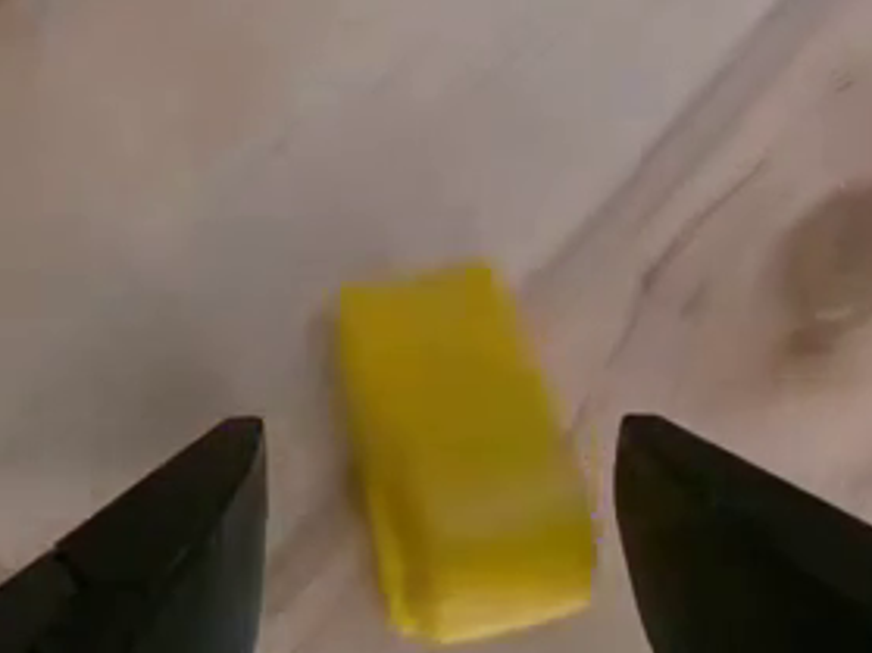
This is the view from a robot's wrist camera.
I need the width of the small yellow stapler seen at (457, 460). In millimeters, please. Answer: 23 millimeters
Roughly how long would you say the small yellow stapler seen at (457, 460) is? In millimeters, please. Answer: 41 millimeters
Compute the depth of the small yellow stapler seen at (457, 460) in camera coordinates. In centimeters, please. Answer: 10.5 centimeters
